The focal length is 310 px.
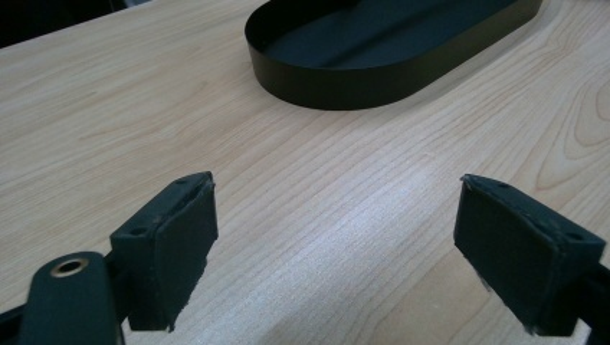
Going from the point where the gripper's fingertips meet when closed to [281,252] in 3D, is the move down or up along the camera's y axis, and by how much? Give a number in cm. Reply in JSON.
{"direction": "down", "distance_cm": 2.9}

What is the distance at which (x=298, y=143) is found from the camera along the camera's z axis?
7.60 inches

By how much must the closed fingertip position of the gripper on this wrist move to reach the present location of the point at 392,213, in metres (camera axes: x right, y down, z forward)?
(0.033, 0.012, 0.039)

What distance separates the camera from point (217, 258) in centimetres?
14.6

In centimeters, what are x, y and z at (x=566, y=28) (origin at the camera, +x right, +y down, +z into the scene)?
(21.2, -11.8, 25.2)

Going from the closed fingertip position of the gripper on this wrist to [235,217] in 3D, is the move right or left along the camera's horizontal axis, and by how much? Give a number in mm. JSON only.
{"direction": "left", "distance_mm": 45}

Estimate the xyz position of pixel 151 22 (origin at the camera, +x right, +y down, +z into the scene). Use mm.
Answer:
(-171, -168, 346)

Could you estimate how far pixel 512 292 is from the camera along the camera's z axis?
73mm

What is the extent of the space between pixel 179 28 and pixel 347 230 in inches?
11.70

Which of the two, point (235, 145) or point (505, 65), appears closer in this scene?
point (235, 145)

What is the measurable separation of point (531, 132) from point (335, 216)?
126 millimetres

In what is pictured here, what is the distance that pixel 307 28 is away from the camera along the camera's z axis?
28.7cm

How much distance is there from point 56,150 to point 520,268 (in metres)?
0.26

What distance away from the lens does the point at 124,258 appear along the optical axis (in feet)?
0.21

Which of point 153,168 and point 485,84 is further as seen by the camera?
point 485,84

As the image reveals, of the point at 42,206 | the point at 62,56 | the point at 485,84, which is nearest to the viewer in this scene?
the point at 42,206

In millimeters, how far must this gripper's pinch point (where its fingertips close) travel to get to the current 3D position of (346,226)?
43

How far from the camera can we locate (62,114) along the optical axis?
0.24 m

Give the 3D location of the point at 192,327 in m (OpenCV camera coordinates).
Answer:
(-0.046, 0.063, 0.126)

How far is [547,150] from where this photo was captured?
0.555ft

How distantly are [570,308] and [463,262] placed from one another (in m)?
0.07

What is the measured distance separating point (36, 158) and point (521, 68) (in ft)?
1.11

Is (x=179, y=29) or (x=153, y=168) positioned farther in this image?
(x=179, y=29)

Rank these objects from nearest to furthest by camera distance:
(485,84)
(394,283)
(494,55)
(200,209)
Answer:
(200,209) < (394,283) < (485,84) < (494,55)

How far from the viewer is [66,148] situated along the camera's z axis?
21.0 centimetres

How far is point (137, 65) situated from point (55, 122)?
0.08 m

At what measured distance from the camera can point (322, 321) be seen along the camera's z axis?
0.403 ft
